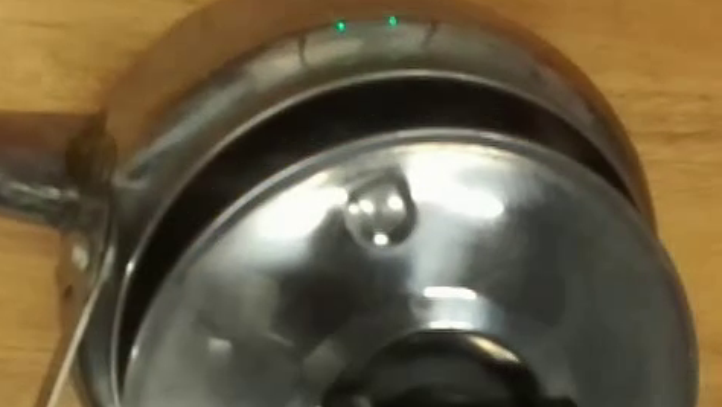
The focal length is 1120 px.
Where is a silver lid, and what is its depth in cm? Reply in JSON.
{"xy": [433, 229], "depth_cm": 16.7}
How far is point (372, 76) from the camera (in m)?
0.171
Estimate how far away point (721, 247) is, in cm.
27.7
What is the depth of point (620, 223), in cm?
17.2
